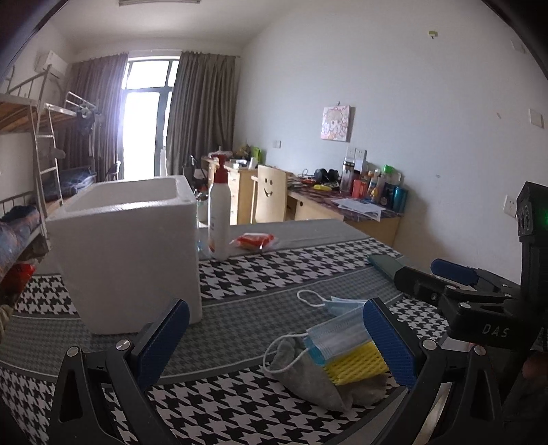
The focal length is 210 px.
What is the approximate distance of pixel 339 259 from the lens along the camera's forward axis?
468 mm

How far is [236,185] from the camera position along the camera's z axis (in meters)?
1.93

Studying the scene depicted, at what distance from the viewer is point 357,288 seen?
368mm

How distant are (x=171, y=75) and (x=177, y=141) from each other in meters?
1.36

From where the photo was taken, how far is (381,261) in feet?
1.48

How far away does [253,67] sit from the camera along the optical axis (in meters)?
2.56

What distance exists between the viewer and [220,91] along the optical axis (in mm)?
3042

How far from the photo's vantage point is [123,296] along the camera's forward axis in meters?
0.18

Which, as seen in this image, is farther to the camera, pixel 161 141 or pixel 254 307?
pixel 161 141

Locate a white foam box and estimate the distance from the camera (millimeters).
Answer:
[127, 246], 167 millimeters

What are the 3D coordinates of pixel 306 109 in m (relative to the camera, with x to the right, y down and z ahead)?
(0.297, -1.250, 1.756)

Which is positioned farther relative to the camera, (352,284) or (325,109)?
(325,109)

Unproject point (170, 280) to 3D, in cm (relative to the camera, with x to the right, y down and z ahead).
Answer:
(-11.4, 4.6, 20.5)

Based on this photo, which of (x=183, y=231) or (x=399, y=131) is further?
(x=399, y=131)

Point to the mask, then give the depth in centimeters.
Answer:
[337, 337], 19.6 centimeters

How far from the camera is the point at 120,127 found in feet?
8.08

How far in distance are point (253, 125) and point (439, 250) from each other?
280.8cm

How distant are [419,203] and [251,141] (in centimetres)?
249.6

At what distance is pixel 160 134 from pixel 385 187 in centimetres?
360.3
